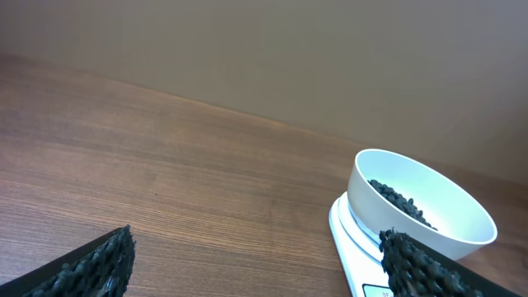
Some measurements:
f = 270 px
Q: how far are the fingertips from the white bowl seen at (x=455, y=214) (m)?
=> 0.366
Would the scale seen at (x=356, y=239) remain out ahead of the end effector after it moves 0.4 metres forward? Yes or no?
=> No.
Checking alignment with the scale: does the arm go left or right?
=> right
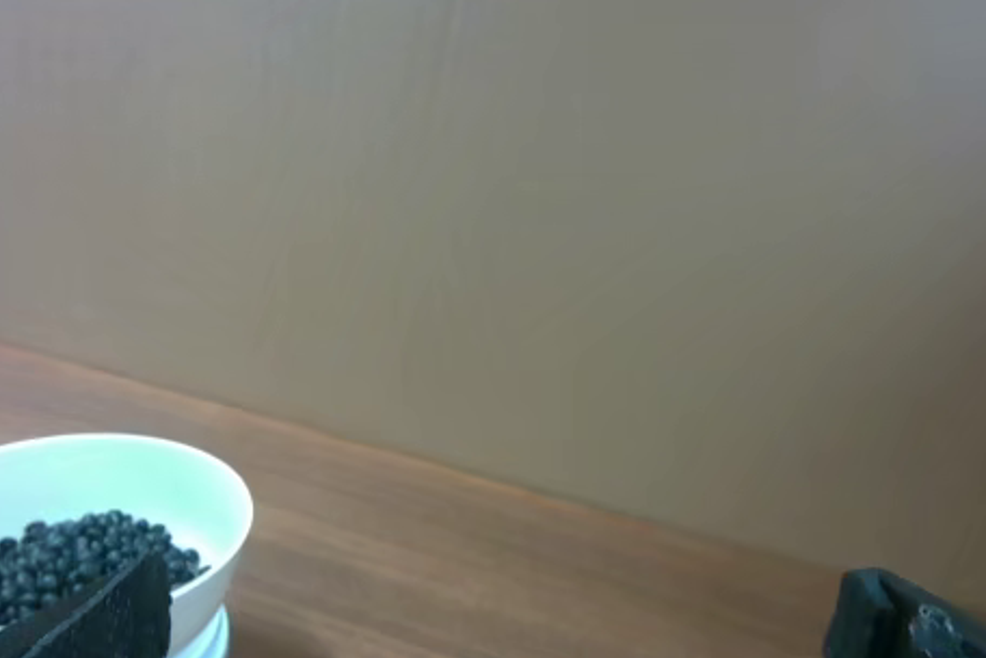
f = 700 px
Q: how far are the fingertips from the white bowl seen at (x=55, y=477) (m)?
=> 0.414
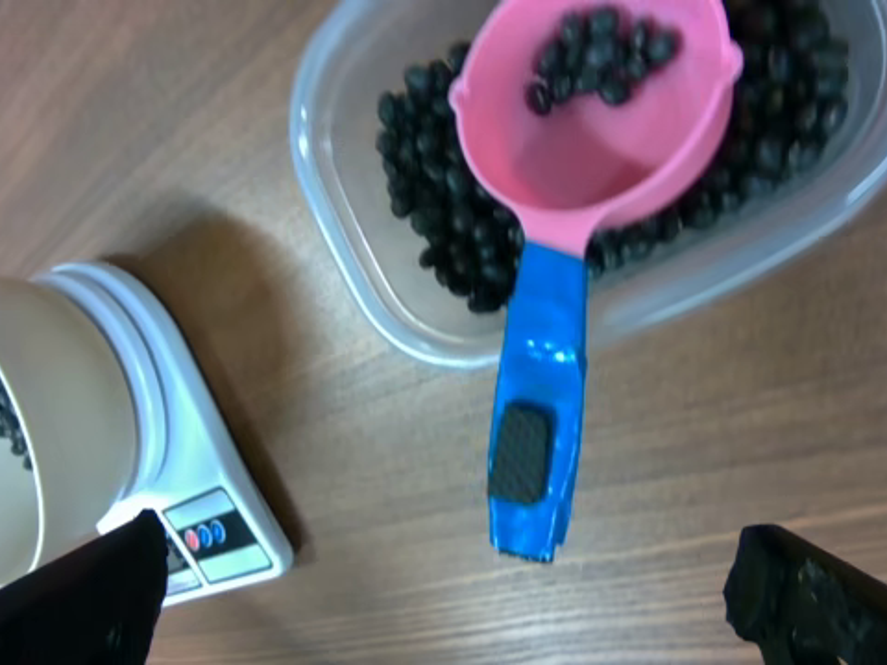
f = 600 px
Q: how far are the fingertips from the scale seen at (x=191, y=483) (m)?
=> 0.293
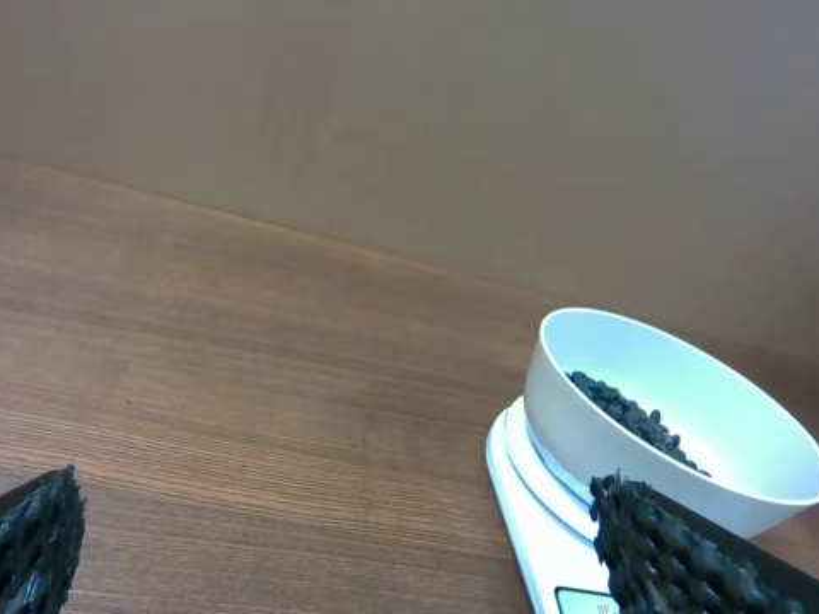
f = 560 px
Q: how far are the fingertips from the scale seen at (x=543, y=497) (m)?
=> 0.259
